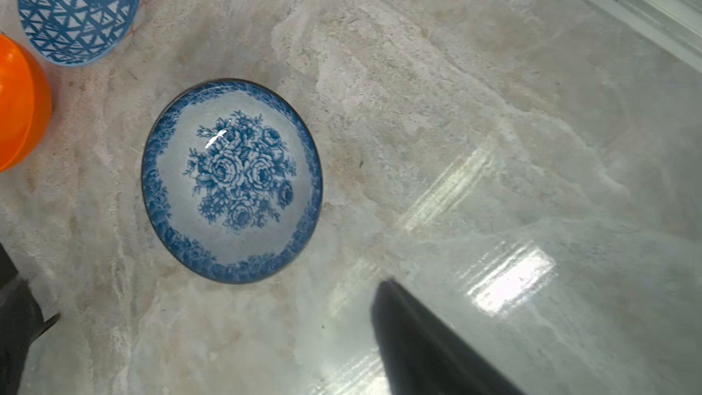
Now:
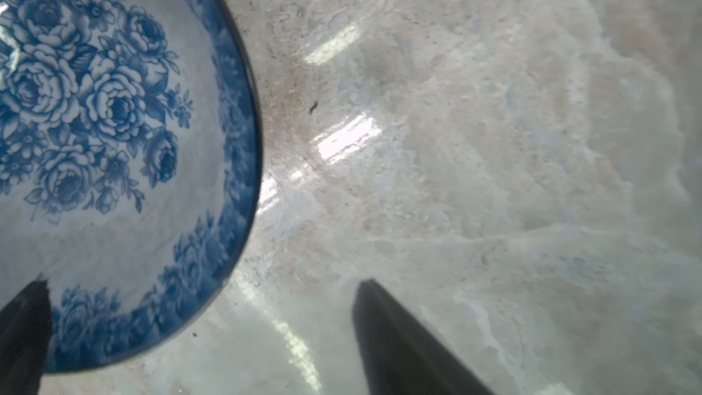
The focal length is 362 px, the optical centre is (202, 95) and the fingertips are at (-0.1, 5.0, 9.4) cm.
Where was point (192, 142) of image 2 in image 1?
[298, 182]
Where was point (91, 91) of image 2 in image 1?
[249, 168]
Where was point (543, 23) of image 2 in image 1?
[470, 103]
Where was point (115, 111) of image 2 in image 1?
[261, 176]
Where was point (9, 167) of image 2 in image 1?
[215, 209]
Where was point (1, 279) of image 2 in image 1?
[219, 254]
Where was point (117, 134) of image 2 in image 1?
[263, 188]
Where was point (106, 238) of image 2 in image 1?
[263, 237]
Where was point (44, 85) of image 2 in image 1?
[228, 168]
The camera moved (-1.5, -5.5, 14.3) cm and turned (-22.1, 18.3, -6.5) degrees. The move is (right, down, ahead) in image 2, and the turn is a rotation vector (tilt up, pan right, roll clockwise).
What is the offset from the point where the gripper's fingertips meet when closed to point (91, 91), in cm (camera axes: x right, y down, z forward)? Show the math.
Match in image 1: (249, 168)
Lens distortion: small, but non-square pixels can throw off triangulation
Estimated depth ≈ 12.7 cm
Right of the camera = (x - centre x) · depth / focal length = (91 - 202) · 12.7 / 362 = -3.9 cm
Down from the camera = (y - centre y) · depth / focal length = (91 - 95) · 12.7 / 362 = -0.1 cm
From the fingertips = (right, down, depth) - fingertips = (-3.9, -0.1, 12.7) - (-0.1, 5.0, 9.4) = (-3.8, -5.1, 3.3) cm
Would the fingertips close on that exact spot? no
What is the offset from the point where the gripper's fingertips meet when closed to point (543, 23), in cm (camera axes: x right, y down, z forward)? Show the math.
Match in image 1: (470, 103)
Lens distortion: small
Corrected for the turn = (470, 103) rotated by (22.1, -18.3, 6.5) degrees = (334, -11)
Disparity in x = 334 - 543 = -209 px
Pixels from centre = 334 - 202 = 132 px
Depth = (focal length · move right - pixels from centre · move ahead) / disparity = (362 · (-1.5) - 132 · 14.3) / (-209) = (-543 - 1887.6) / (-209) = -2430.6 / (-209) = 11.6 cm
Right of the camera = (x - centre x) · depth / focal length = (543 - 202) · 11.6 / 362 = 10.9 cm
Down from the camera = (y - centre y) · depth / focal length = (23 - 95) · 11.6 / 362 = -2.3 cm
From the fingertips = (right, down, depth) - fingertips = (10.9, -2.3, 11.6) - (-0.1, 5.0, 9.4) = (11.0, -7.3, 2.2) cm
Would the fingertips close on that exact spot? no
